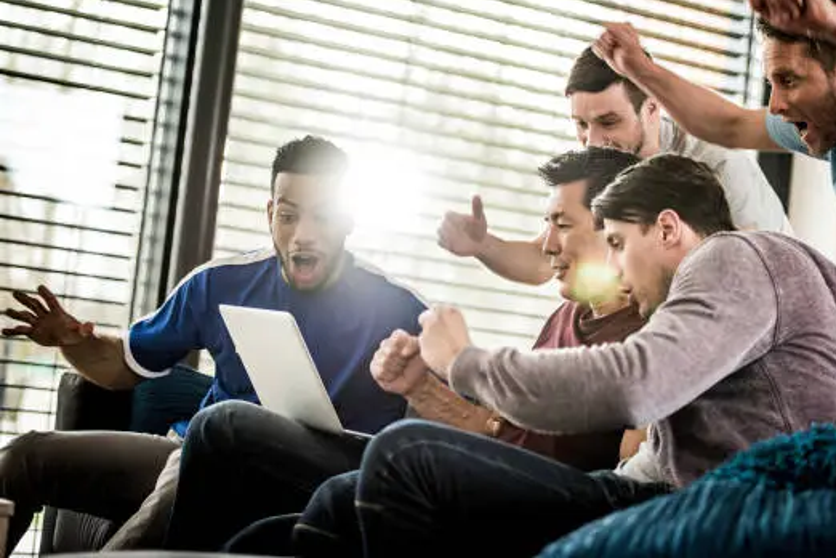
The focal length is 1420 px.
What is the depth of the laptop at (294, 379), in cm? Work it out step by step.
Endpoints: (220, 305), (369, 436)
Actual size ≈ 32.6 cm
Apparent size = √((369 - 220)² + (436 - 305)²) = 198 px
Depth = focal length × actual size / apparent size = 1420 × 32.6 / 198 = 233.8 cm
